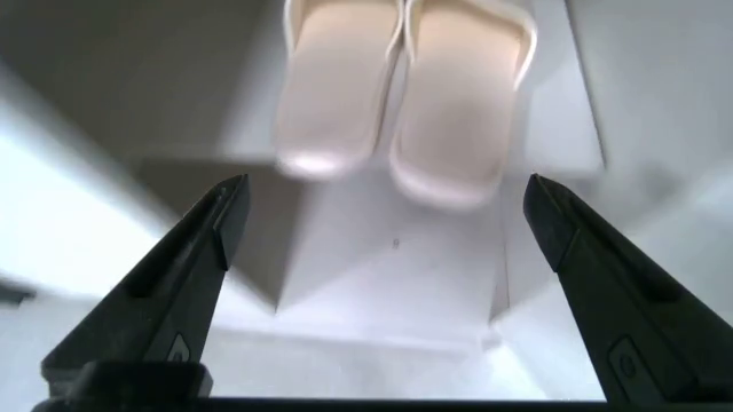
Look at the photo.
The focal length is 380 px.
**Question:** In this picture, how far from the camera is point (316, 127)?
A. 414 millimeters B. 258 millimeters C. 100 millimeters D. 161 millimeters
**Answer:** B. 258 millimeters

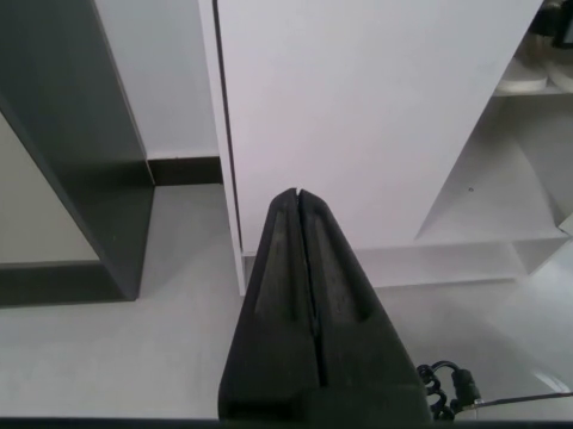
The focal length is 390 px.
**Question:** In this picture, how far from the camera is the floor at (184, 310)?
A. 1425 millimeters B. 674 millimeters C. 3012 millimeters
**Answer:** B. 674 millimeters

